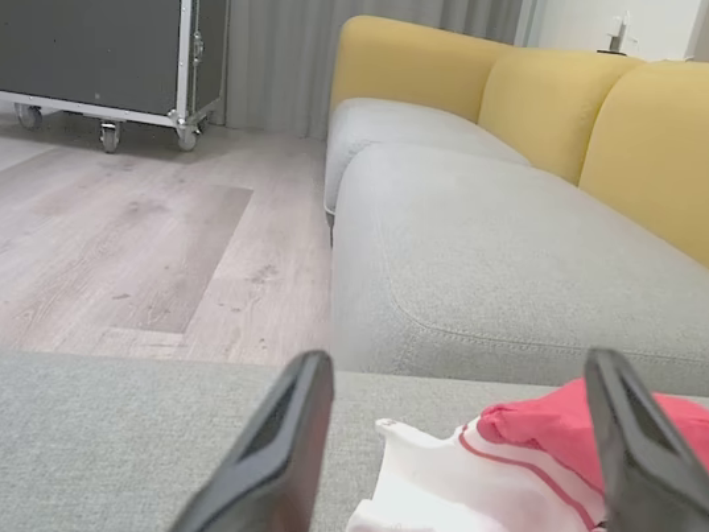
**Question:** Find the depth of point <276, 153>. Reply in plain English.
**Answer:** It's about 10.1 feet away.

**Question:** Along the viewing direction, how far away is point <5, 485>? Reply in plain English.
**Answer:** About 0.9 feet.

**Question:** which is nearer, point <304, 98> or point <320, 215>
Reply in plain English.
**Answer:** Closer: point <320, 215>

**Question:** How far is point <229, 268> located from point <40, 143>? Reply in plain English.
**Answer:** Around 4.2 feet.

**Question:** Along the viewing direction, how far away is point <229, 268>? Reply in plain English.
**Answer:** 5.3 feet from the camera.

**Question:** Could you check if point <40, 143> is closer to the camera than 10 feet? Yes or no?
**Answer:** yes

**Question:** Tell me how far it is between point <276, 153> and point <304, 98>. Reply in plain English.
**Answer:** About 2.2 feet, straight-line.

**Question:** From the camera, how far is point <392, 346>? Reply in plain English.
**Answer:** Estimated at 2.1 feet.

